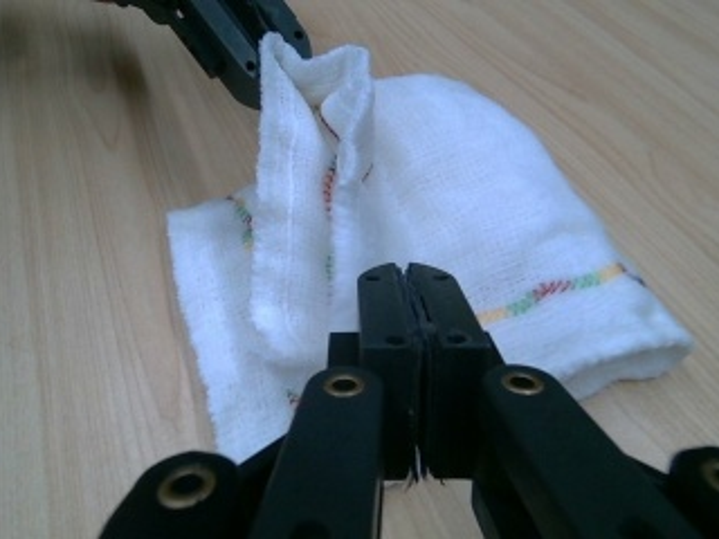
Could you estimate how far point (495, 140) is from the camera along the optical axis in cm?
18.0

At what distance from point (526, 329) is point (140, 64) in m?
0.251

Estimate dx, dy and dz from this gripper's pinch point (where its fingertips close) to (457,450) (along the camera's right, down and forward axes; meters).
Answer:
(0.006, 0.022, -0.037)

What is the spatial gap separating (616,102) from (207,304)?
0.227 m

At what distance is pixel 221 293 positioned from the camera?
17.4cm

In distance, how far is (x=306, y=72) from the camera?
150 mm

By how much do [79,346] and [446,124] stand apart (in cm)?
15.5

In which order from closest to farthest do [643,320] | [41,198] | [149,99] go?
1. [643,320]
2. [41,198]
3. [149,99]

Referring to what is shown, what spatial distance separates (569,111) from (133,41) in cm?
24.8

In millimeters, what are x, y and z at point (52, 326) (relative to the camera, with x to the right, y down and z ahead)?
(-111, 21, 176)

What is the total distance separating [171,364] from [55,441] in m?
0.041

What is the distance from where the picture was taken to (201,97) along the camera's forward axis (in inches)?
9.96

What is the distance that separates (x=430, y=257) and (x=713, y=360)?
10.7 cm

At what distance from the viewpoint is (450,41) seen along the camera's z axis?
285mm

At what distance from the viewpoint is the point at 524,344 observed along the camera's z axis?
142 millimetres

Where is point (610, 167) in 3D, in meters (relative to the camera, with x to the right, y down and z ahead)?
(0.116, -0.047, 0.225)

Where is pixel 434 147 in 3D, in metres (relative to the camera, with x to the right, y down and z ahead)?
(0.028, -0.045, 0.180)

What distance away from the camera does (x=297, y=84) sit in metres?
0.151

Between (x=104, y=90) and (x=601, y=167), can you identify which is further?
(x=104, y=90)

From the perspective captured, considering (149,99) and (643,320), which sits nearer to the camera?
(643,320)

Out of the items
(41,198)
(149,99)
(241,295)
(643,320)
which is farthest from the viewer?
(149,99)

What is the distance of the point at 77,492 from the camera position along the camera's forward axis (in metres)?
0.144

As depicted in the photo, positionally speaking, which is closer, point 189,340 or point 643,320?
point 643,320

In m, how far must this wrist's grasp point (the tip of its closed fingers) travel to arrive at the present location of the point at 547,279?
0.063

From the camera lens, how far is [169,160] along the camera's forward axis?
0.226m

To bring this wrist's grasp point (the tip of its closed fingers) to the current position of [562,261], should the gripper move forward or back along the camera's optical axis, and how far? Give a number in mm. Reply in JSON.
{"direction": "forward", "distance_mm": 41}

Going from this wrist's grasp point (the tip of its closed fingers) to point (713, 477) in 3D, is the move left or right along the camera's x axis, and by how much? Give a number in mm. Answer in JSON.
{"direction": "right", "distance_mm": 30}
